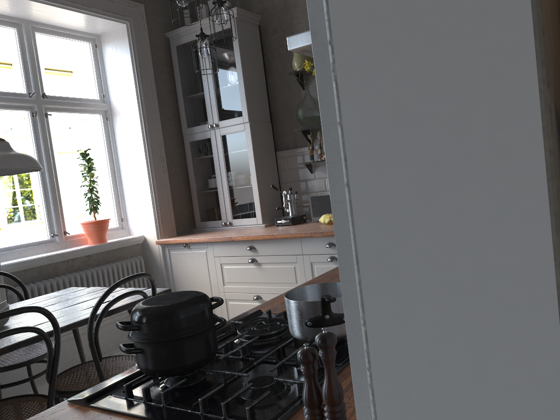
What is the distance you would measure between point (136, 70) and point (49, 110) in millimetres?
794

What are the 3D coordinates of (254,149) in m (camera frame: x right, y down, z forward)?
(-0.41, -0.53, 4.25)

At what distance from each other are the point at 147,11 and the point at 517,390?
15.7 ft

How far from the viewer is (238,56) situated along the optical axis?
420 cm

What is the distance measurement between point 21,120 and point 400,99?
27.1 ft

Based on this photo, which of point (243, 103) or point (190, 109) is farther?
point (190, 109)

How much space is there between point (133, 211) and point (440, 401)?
14.4 ft

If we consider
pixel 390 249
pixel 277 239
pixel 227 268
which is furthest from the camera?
pixel 227 268

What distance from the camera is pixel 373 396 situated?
47 centimetres

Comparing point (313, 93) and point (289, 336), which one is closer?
point (289, 336)

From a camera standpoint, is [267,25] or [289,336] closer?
[289,336]

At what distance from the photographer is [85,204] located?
8.17m

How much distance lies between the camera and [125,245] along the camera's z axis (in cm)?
430

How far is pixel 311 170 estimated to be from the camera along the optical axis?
436 centimetres

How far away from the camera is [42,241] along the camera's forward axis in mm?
3875

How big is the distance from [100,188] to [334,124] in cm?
869

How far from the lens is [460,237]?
1.34 feet

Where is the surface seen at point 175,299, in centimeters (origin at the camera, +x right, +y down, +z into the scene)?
(-26, 19, 101)

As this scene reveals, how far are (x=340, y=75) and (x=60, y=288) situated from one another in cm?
380

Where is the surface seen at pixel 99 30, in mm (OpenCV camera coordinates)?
(-1791, -1595, 4312)

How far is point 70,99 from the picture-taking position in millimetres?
4167

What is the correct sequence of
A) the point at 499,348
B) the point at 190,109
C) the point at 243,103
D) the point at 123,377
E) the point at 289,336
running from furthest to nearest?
the point at 190,109 → the point at 243,103 → the point at 289,336 → the point at 123,377 → the point at 499,348

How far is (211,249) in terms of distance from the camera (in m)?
4.02
